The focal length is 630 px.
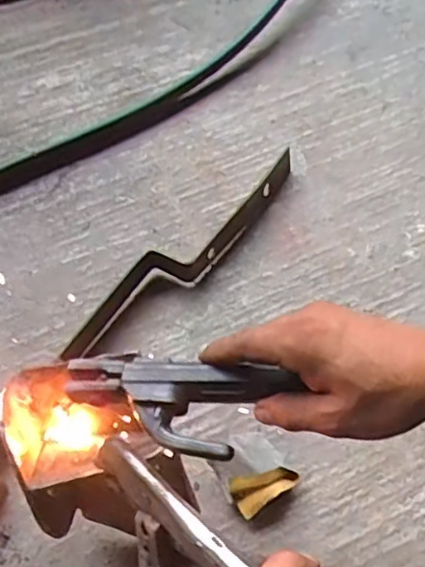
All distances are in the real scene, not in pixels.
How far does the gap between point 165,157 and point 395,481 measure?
1.492ft

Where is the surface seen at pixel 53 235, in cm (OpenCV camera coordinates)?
(-17.8, -5.3, 72.8)

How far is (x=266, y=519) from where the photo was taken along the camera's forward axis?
54.4cm

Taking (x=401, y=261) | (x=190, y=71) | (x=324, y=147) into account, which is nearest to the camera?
(x=401, y=261)

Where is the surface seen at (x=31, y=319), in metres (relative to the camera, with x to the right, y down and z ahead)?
(-0.190, 0.038, 0.675)

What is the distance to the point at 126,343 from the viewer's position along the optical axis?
0.65m

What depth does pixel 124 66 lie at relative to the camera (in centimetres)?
86.0

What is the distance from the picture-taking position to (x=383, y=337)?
0.36 meters

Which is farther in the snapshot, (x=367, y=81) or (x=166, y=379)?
(x=367, y=81)

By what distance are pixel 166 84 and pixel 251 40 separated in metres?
0.13

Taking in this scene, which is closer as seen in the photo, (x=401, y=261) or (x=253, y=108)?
(x=401, y=261)

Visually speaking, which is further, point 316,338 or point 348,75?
point 348,75

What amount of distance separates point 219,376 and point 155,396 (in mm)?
43

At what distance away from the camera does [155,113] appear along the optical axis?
83.0 cm

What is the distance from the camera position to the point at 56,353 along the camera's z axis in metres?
0.65

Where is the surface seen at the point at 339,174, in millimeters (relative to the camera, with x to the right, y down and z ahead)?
(149, -127, 746)

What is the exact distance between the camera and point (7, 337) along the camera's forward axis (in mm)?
665

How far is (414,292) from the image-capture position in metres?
0.65

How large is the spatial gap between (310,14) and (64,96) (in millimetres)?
350

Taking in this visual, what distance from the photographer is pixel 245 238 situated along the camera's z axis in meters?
0.70

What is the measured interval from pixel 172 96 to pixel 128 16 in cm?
16.2

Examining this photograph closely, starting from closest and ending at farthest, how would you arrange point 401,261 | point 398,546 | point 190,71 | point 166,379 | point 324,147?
1. point 166,379
2. point 398,546
3. point 401,261
4. point 324,147
5. point 190,71

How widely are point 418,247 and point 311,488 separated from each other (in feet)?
0.95
